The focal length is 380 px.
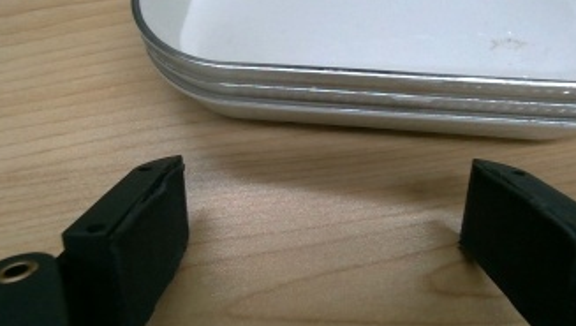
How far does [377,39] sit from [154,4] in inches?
2.90

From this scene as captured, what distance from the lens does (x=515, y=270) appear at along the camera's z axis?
2.89 inches

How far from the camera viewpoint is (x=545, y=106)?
96 mm

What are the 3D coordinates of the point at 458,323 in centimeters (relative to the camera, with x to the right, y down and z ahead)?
(4.2, 3.9, 9.3)

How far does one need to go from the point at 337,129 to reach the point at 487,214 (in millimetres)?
52

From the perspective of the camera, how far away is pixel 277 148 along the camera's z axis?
4.58 inches

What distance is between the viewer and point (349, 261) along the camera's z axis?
0.328ft

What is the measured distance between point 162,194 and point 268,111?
0.129 ft

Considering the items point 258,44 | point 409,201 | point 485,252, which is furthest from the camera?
point 258,44

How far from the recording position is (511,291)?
74 mm

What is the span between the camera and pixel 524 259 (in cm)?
7.1

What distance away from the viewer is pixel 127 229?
6.4 centimetres

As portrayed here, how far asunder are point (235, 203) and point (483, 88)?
7.1 centimetres

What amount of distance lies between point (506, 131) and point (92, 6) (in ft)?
0.499

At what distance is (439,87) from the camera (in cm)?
9.1

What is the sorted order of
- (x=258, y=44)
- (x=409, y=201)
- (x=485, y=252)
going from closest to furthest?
(x=485, y=252), (x=409, y=201), (x=258, y=44)

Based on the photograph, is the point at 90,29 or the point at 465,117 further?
the point at 90,29

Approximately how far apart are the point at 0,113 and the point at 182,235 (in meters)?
0.080

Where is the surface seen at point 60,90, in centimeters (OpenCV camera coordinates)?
(-7.6, -2.4, 12.7)

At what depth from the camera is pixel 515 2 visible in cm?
13.9

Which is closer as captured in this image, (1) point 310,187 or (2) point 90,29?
(1) point 310,187

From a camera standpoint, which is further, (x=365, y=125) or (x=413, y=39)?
(x=413, y=39)

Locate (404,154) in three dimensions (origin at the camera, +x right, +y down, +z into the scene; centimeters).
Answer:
(3.5, -0.3, 11.5)
